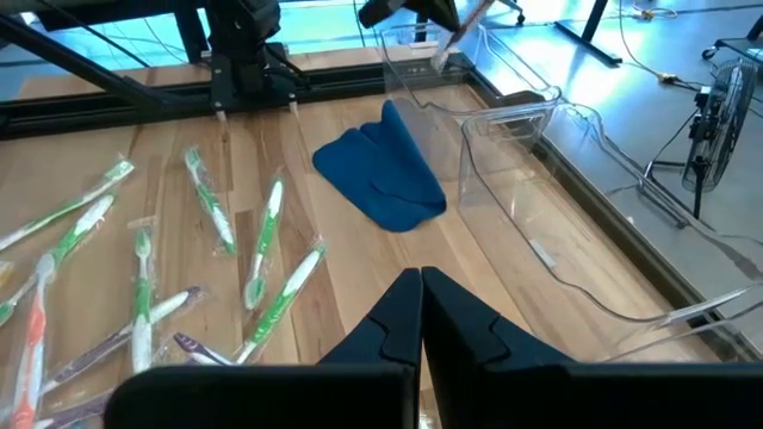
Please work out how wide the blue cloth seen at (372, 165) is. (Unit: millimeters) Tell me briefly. The breadth of the blue cloth seen at (372, 165) is about 114 mm.
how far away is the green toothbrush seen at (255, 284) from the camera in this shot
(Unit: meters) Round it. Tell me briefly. From the viewpoint of this photo, the green toothbrush seen at (255, 284) is 0.37 m away.
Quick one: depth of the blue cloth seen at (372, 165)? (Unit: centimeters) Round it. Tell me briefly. From the viewpoint of this photo, the blue cloth seen at (372, 165) is 51 cm away.
